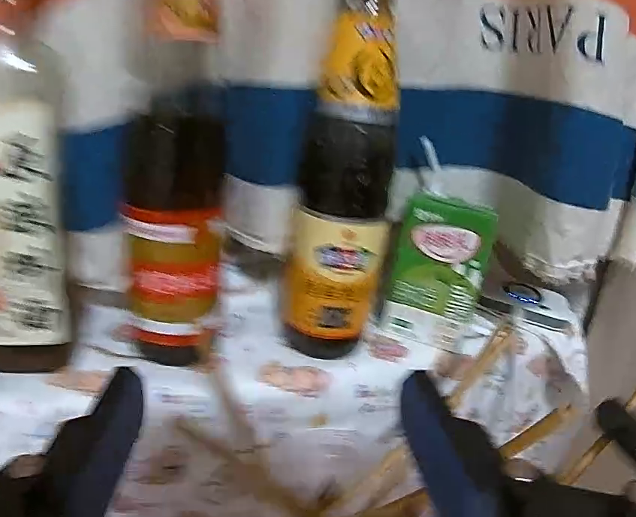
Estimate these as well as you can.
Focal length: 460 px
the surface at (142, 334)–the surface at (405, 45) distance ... 25.7 centimeters
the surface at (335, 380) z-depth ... 29.7 centimeters
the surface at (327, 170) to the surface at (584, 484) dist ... 41.9 centimeters
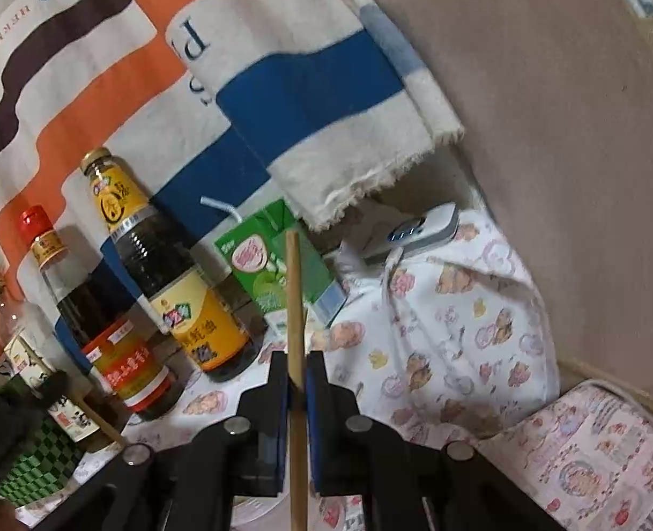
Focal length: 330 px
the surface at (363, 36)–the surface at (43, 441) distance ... 52.1 centimeters
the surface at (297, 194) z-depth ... 21.2 centimeters
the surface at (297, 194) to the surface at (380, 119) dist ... 9.3 centimeters
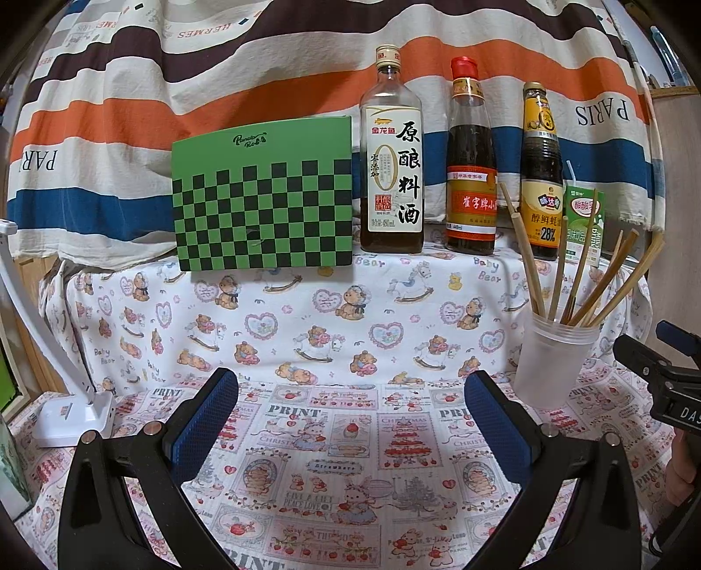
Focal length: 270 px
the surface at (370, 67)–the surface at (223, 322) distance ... 39.4 centimeters
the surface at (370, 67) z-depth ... 28.4 centimeters
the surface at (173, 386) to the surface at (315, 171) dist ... 30.3 centimeters
